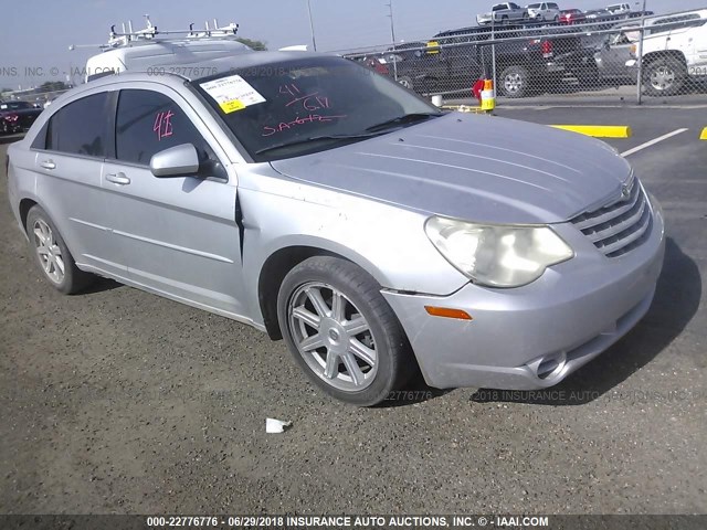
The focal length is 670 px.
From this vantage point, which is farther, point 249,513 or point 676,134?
point 676,134

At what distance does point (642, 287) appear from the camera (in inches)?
119

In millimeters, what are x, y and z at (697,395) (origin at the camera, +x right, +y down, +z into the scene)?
(1540, 586, 2994)

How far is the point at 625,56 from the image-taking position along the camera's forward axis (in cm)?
1328

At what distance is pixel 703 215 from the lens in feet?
16.9

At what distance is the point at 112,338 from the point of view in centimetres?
440

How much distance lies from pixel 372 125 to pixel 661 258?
1709mm

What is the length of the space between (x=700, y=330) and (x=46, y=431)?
3.42 m

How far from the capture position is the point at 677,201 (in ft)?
18.2

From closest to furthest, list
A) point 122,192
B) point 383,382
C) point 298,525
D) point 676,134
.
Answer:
point 298,525 → point 383,382 → point 122,192 → point 676,134

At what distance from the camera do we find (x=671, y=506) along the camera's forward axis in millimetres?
2395

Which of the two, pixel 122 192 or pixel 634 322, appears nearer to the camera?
pixel 634 322

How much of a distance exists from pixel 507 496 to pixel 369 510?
530 mm

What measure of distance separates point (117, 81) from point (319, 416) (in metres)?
2.59

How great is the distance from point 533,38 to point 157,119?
10.8m

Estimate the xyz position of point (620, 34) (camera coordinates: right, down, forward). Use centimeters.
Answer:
(544, -470, 1365)

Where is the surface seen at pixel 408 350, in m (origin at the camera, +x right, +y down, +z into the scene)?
(0.24, 0.38, 2.95)

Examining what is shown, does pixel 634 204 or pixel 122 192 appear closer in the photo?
pixel 634 204

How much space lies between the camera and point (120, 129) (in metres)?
4.16

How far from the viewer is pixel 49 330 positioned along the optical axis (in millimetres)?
4664

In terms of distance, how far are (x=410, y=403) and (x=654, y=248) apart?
1361 mm

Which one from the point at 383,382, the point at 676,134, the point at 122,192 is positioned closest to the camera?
the point at 383,382

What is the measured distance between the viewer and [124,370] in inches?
155
